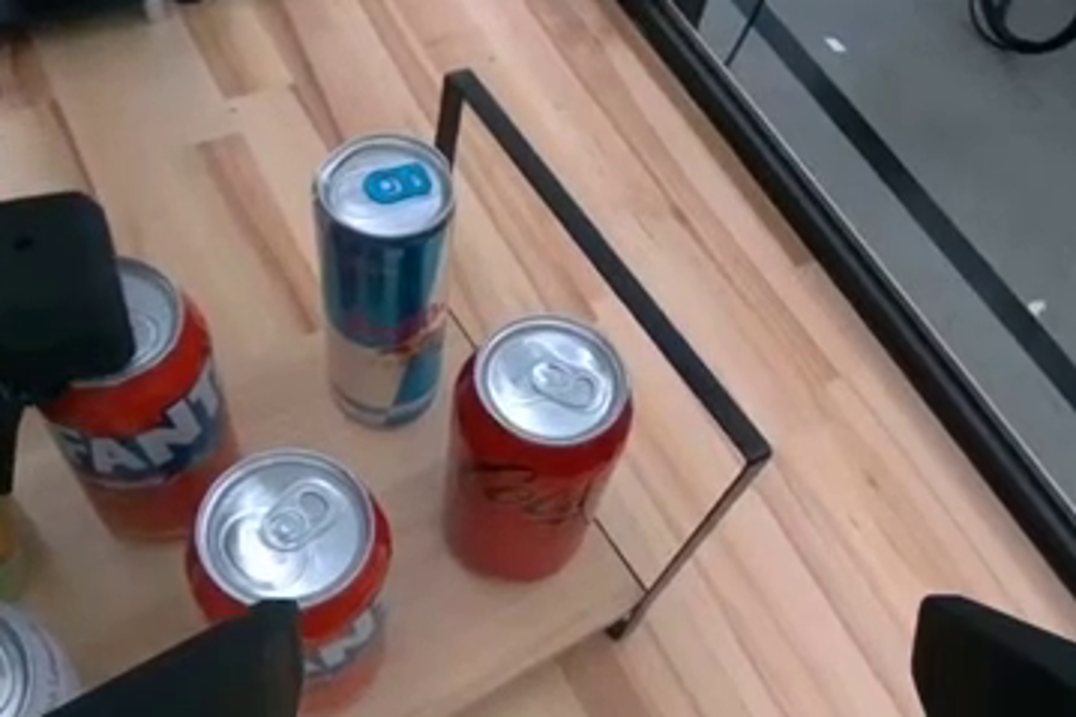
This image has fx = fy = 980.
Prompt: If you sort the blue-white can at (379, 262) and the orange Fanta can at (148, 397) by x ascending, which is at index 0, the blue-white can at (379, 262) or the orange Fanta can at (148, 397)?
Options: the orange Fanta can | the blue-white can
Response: the orange Fanta can

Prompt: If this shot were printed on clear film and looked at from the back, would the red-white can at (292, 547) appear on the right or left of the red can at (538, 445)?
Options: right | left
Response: right

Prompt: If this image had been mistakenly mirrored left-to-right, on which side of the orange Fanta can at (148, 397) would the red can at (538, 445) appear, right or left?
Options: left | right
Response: left

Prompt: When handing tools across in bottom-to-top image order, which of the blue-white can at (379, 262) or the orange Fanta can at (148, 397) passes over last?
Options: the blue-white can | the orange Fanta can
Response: the blue-white can

